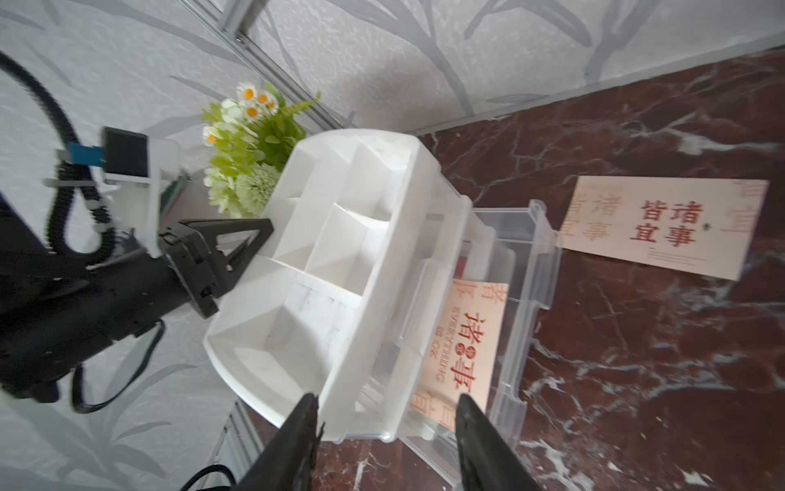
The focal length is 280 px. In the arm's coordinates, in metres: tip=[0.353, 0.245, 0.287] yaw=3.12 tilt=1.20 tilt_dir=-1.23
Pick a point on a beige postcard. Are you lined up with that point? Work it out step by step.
Beige postcard: at (669, 222)
Spot straight below the gripper: (577, 433)
Error right in the picture ~ 0.141 m
Error up in the picture ~ 0.168 m
Picture right, in the arm's axes = (cos(yaw), sin(yaw)) = (cos(3.12), sin(3.12)) = (-1.000, 0.022)
Picture up, in the arm's axes = (-sin(yaw), cos(yaw)) = (-0.022, -1.000)
Move = error right * picture right + error up * picture up = 0.141 * (-1.000, 0.022) + 0.168 * (-0.022, -1.000) = (-0.145, -0.165) m
Goal = tip + move = (0.353, 0.245) + (-0.145, -0.165) = (0.208, 0.080) m
Distance to move = sqrt((-0.145)**2 + (-0.165)**2) = 0.220 m
Lined up (within 0.02 m)? 0.220 >= 0.02, so no
